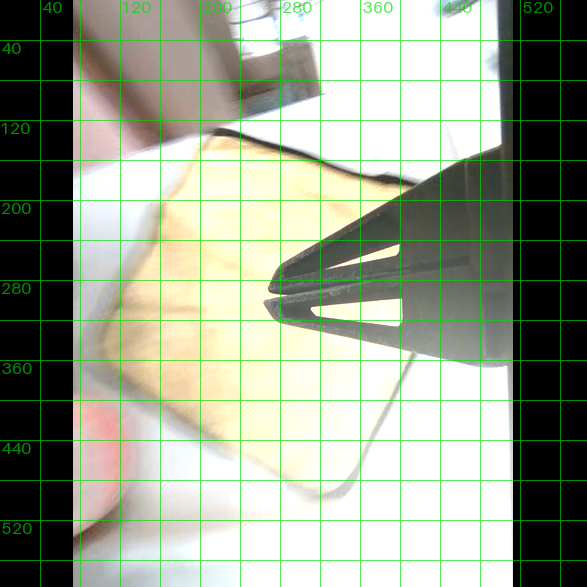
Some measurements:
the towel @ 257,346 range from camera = 13.7 in
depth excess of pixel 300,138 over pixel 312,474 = 3.1 in
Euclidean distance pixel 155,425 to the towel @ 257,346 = 4.7 in
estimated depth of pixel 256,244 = 14.6 in
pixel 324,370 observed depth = 13.1 in
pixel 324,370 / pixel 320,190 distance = 6.5 in
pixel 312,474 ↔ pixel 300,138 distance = 12.0 in
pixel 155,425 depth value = 13.9 in
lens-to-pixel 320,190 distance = 14.6 in
